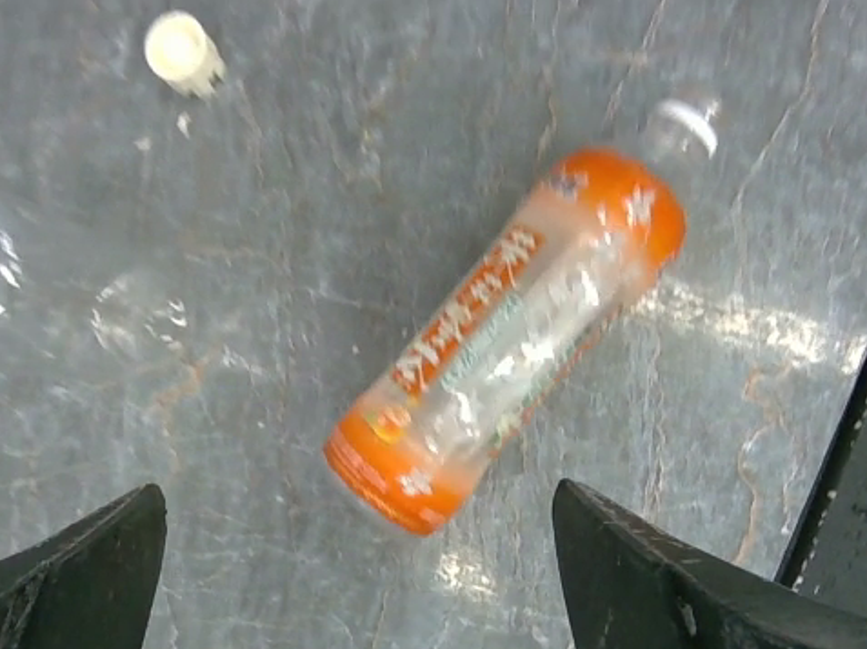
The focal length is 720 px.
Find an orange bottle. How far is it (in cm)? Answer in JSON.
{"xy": [593, 239], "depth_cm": 27.2}
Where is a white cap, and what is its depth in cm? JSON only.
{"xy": [180, 51], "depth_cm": 35.4}
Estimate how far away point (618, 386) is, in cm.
33.1
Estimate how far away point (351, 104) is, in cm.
35.9
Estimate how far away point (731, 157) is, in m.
0.321
